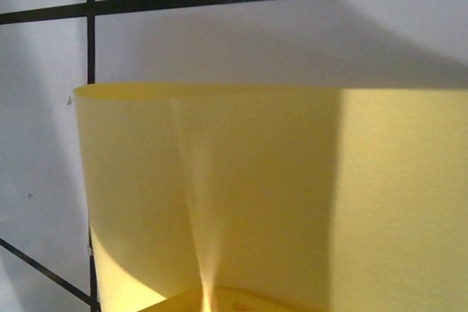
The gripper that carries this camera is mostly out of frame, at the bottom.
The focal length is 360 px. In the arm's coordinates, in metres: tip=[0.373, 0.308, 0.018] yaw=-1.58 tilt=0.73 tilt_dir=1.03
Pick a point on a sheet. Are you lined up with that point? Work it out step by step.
Sheet: at (265, 190)
Where the gripper would land if lowered vertically: (214, 304)
Gap right in the picture ~ 0.018 m
Gap up in the picture ~ 0.032 m
Picture right, in the arm's axes = (cos(yaw), sin(yaw)) = (cos(-1.58), sin(-1.58)) = (-0.009, -1.000)
Picture up, in the arm's axes = (-sin(yaw), cos(yaw)) = (1.000, -0.009)
Move = gap right * picture right + gap up * picture up = 0.018 * (-0.009, -1.000) + 0.032 * (1.000, -0.009) = (0.032, -0.018) m
Goal = tip + move = (0.373, 0.308) + (0.032, -0.018) = (0.405, 0.290) m
Length of the move = sqrt(0.032**2 + (-0.018)**2) = 0.037 m
Lined up (within 0.02 m)? 0.037 >= 0.02, so no
